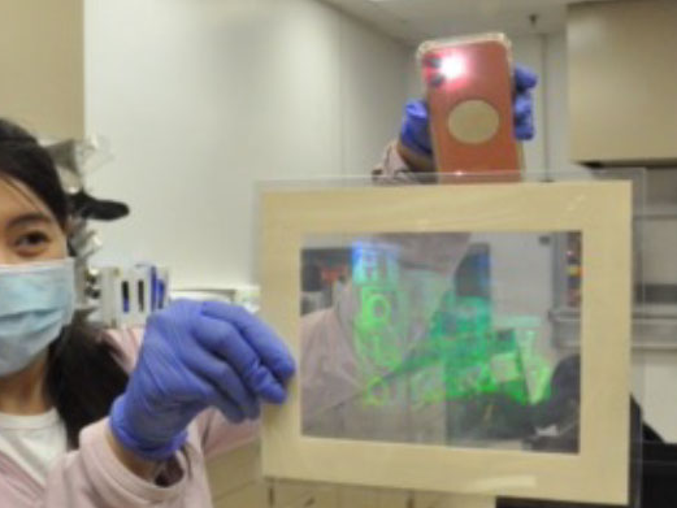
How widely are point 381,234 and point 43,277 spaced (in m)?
0.55

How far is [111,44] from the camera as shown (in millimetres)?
3268

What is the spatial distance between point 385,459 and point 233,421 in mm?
131

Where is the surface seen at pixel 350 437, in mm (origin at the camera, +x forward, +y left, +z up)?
(743, -10, -153)

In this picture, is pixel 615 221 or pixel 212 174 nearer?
pixel 615 221

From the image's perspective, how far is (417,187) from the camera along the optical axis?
29.0 inches

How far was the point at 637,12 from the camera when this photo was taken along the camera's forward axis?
504cm

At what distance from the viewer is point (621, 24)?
5065mm

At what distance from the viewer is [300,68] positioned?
4774mm

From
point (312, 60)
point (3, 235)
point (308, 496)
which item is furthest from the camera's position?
point (312, 60)

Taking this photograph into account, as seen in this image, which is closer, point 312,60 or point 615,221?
point 615,221

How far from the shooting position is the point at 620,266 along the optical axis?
0.69 m

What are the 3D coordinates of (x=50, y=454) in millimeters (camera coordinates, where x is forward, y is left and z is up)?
(1107, 361, -251)

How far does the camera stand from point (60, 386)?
46.8 inches

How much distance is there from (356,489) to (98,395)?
0.53 metres

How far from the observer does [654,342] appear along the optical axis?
5.45m

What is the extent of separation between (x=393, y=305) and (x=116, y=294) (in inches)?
86.3

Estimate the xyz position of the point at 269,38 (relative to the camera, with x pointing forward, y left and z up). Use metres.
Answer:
(4.44, 0.34, 1.06)

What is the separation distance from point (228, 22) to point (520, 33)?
94.9 inches

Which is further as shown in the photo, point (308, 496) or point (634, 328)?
point (308, 496)

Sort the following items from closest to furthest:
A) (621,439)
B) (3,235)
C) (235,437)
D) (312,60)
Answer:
(621,439)
(3,235)
(235,437)
(312,60)

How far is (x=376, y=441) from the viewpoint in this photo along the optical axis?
74cm

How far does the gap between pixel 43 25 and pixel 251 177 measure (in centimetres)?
178
